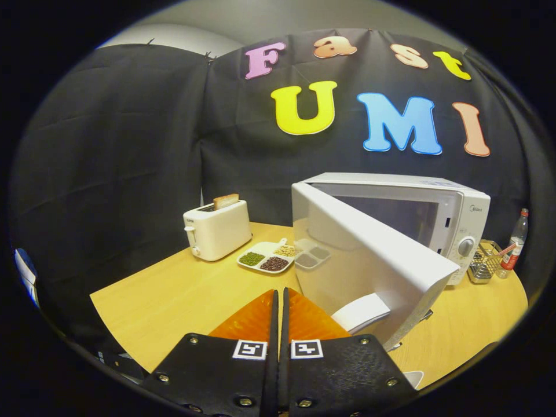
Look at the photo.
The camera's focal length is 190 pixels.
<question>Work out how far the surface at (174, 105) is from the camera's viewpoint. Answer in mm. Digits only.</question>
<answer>728</answer>
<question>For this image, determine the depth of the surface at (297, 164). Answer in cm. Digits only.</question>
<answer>79.3</answer>
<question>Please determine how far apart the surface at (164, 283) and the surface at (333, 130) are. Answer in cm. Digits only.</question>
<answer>85.9</answer>
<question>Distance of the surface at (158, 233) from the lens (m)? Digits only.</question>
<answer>0.780</answer>
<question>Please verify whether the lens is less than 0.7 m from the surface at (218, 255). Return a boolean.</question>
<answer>True</answer>
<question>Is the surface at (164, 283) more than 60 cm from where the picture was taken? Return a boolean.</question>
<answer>False</answer>
